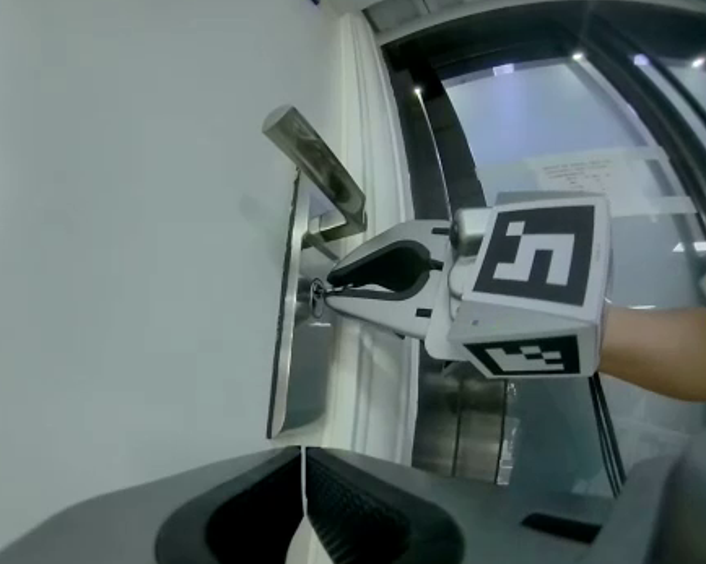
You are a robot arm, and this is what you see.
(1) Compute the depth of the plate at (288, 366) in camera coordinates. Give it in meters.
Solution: Estimated at 0.180 m.
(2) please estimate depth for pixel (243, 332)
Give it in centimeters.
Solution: Approximately 15.7 cm.
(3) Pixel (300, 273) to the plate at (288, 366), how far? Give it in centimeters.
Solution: My estimate is 8.1 cm.
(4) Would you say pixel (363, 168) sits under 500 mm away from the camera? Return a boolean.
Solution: true
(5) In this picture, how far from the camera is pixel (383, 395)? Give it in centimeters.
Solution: Around 26.4 cm.
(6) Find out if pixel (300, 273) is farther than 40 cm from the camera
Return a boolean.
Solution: false
